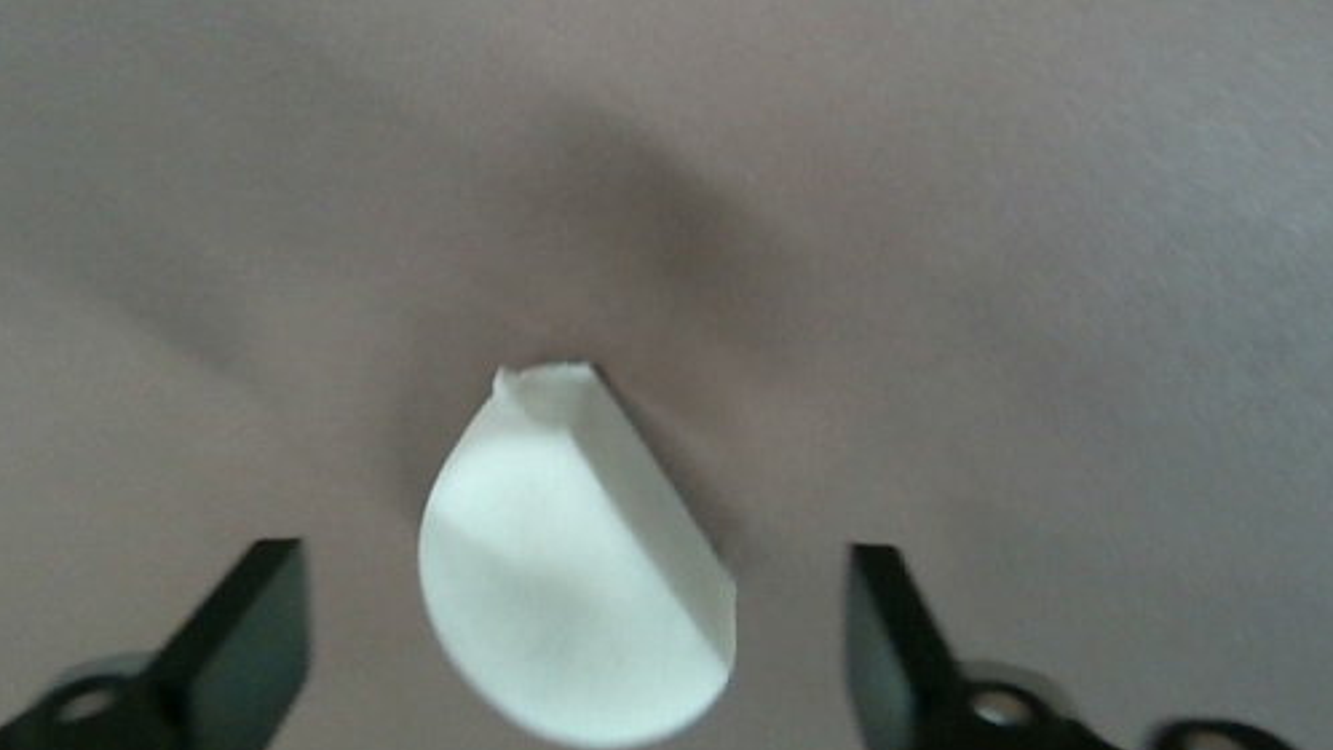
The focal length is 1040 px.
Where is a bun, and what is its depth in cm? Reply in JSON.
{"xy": [574, 582], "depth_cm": 16.8}
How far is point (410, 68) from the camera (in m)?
0.180
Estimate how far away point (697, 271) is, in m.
0.183
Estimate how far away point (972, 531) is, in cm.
19.0
